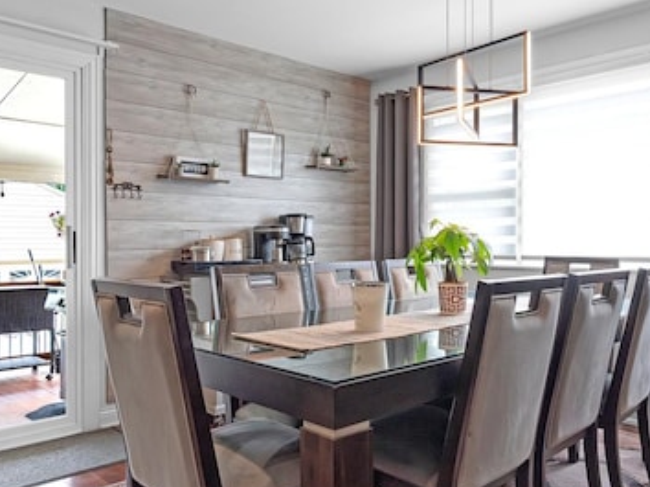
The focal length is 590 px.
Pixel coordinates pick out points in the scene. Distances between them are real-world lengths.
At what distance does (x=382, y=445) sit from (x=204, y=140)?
108 inches

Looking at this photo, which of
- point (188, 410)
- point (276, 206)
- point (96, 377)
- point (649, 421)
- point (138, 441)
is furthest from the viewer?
point (276, 206)

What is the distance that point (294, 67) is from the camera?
15.0 feet

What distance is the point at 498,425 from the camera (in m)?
1.65

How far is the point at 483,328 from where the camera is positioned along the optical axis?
1537 mm

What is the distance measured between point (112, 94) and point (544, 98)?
9.42 feet

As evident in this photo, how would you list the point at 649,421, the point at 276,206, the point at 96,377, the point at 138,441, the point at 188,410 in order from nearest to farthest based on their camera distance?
1. the point at 188,410
2. the point at 138,441
3. the point at 649,421
4. the point at 96,377
5. the point at 276,206

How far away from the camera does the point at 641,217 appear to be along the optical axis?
145 inches

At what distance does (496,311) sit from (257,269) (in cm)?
171

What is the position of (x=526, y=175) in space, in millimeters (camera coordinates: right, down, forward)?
(1434, -486, 4243)

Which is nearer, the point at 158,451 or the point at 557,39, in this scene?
the point at 158,451

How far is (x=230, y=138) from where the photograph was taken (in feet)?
13.6

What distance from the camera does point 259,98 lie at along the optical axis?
14.2ft

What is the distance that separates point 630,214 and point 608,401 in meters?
1.77

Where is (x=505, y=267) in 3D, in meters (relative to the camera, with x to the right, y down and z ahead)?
(1.30, 0.17, 4.27)

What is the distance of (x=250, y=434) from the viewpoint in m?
1.77

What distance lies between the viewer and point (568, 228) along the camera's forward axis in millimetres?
4025

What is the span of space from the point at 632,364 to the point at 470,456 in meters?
1.14

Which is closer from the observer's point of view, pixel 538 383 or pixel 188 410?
pixel 188 410

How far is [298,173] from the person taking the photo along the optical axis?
4.61 m

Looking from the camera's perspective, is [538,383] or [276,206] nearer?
[538,383]

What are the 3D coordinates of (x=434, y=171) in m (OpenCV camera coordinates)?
(0.88, -0.58, 4.77)

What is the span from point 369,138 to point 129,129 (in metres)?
2.24
